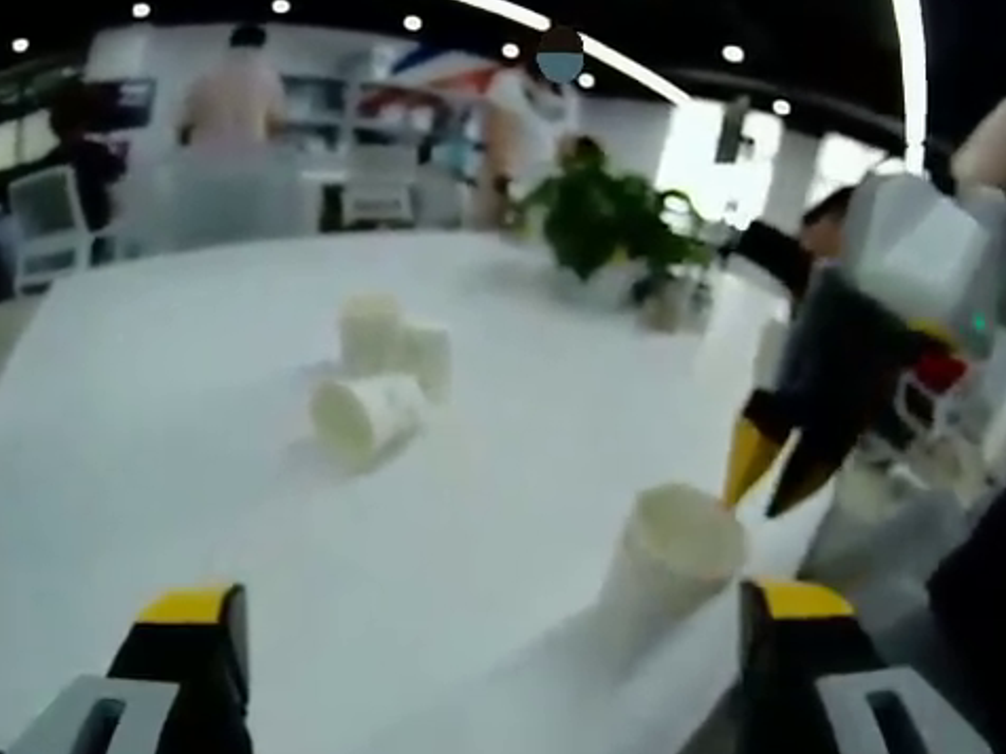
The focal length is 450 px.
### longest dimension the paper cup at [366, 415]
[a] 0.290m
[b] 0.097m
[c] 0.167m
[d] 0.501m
[b]

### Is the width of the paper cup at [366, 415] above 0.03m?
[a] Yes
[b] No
[a]

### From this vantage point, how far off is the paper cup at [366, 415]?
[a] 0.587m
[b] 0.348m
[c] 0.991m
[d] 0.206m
[b]

